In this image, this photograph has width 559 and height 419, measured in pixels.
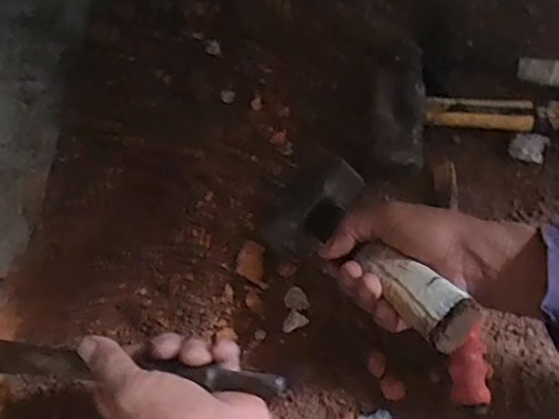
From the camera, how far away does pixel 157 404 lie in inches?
12.95

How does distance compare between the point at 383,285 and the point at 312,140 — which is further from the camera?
the point at 312,140

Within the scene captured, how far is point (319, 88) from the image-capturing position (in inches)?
23.39

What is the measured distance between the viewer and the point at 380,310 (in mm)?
421

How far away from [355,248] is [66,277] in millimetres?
265

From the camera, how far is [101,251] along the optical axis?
0.532 metres

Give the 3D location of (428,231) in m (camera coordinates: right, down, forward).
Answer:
(0.105, 0.016, 0.408)

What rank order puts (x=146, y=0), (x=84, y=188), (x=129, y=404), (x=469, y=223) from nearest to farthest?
(x=129, y=404)
(x=469, y=223)
(x=84, y=188)
(x=146, y=0)

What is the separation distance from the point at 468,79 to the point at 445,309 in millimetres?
305

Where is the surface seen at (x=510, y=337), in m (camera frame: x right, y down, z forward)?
(0.205, 0.113, 0.512)

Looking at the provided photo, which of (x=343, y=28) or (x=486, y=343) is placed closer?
(x=486, y=343)

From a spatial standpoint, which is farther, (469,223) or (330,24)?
(330,24)

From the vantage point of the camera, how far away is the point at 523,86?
22.11 inches

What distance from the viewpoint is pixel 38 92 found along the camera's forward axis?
0.505m

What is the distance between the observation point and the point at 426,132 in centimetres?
55.5

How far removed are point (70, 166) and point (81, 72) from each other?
94 mm

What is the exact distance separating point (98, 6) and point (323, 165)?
0.276m

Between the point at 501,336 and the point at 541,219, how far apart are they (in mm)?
118

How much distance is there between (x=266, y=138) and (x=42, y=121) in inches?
8.09

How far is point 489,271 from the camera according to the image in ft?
1.287

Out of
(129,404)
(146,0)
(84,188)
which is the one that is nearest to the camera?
(129,404)

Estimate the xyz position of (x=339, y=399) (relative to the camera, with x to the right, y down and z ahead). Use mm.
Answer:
(52, 164, 501)

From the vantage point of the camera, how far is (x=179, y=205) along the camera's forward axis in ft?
1.775
